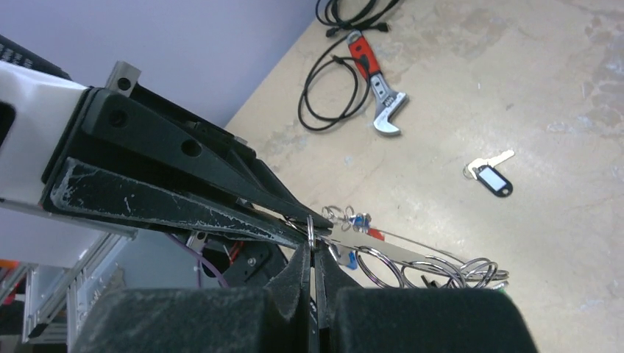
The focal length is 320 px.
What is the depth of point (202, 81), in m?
0.682
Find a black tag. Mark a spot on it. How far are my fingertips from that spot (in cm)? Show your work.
Where the fingertips would meet: at (313, 237), depth ≈ 14.8 cm
Black tag: at (490, 178), depth ≈ 38.3 cm
Ahead = object depth - fingertip depth = 38.3 - 14.8 = 23.5 cm
Right of the fingertips ≈ 21.0 cm
Down from the fingertips ≈ -2.9 cm
Distance = √(ahead² + right² + down²) = √(23.5² + 21.0² + (-2.9)²) = 31.6 cm
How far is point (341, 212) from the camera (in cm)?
48.6
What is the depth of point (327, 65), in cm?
62.3
